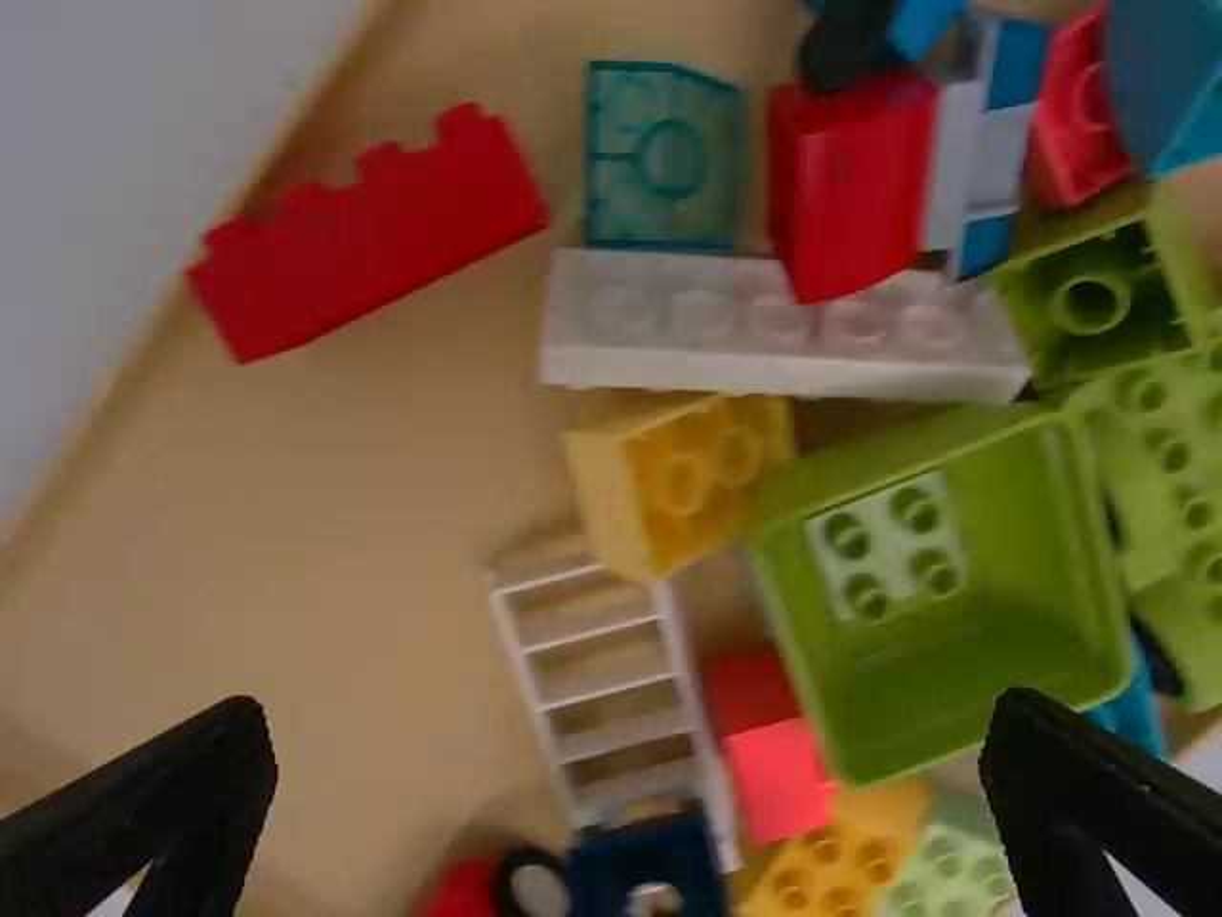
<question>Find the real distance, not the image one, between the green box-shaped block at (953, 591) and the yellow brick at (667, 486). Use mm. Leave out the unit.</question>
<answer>72</answer>
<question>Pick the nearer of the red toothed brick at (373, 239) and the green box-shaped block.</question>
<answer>red toothed brick</answer>
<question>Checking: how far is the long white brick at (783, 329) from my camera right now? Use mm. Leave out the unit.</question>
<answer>148</answer>
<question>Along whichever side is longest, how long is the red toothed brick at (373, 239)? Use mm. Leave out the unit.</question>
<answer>66</answer>
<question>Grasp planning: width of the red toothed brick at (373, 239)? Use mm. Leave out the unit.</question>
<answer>22</answer>
